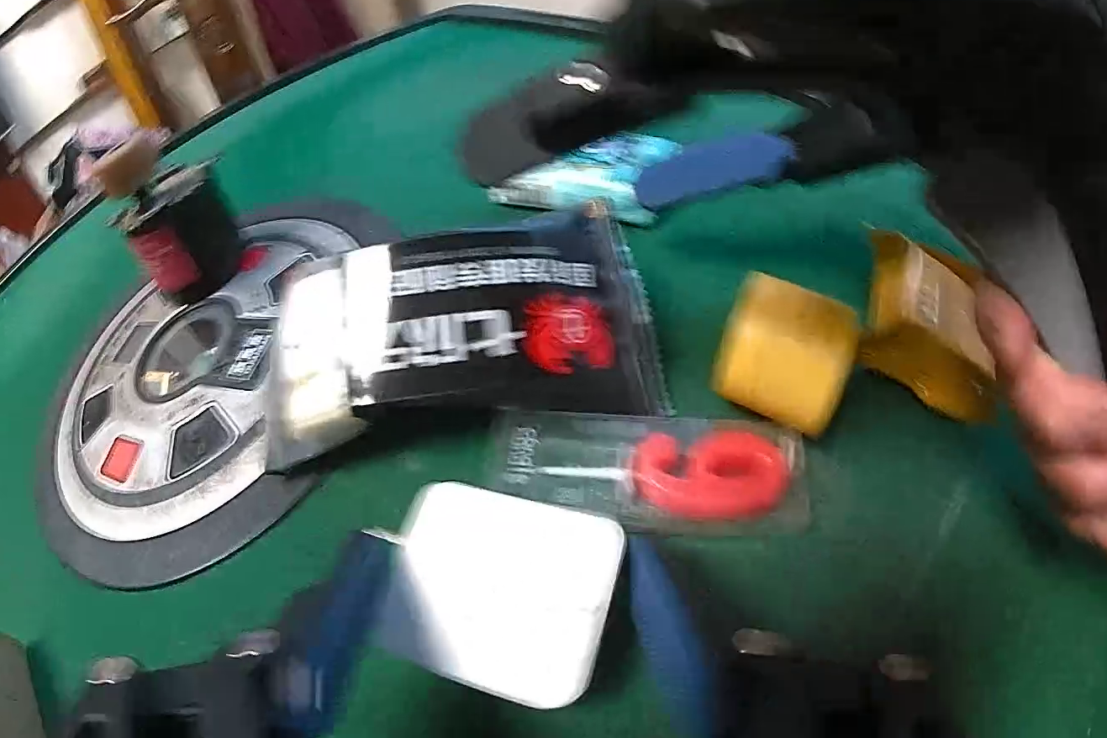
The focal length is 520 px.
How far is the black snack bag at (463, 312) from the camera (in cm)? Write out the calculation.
Real span: about 9.0 cm
Edge pixels: (346, 314), (647, 309)
Apparent span = sqrt((647 - 346)^2 + (314 - 309)^2) = 301 px
Distance = focal length * real span / apparent span = 520 * 9.0 / 301 = 15.5 cm
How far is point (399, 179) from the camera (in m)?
0.264
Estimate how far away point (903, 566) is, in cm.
11.0
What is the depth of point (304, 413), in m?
0.141
